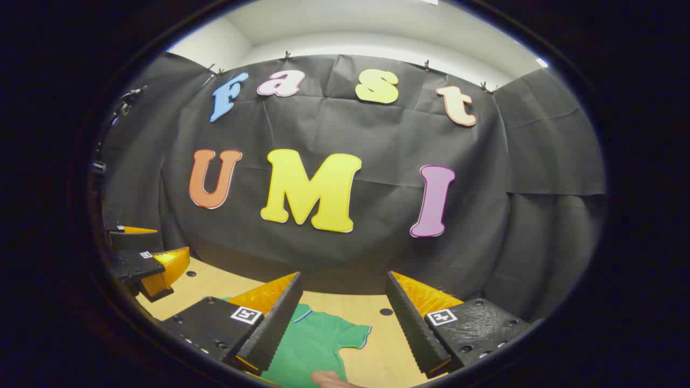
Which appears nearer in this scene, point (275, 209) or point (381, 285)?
point (275, 209)

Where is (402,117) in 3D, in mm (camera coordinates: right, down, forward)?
(244, -394, 634)

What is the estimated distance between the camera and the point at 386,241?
60.8 cm

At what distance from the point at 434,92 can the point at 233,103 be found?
3.315 ft

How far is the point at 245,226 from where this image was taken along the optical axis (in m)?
0.585

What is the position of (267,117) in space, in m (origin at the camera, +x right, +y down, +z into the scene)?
(-0.331, -0.391, 0.595)

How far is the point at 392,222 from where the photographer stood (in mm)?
603

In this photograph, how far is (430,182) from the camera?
59.5 centimetres

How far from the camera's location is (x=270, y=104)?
0.592 meters

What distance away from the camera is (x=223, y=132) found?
1.918ft

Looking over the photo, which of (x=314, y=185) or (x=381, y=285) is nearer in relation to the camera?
(x=314, y=185)

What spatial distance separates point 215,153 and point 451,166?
1.024 metres

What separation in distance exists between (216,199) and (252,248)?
0.924ft

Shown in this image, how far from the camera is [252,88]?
23.36 inches

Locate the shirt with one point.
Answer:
(310, 345)

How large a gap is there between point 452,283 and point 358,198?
64.2 centimetres

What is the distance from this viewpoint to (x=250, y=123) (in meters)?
0.598
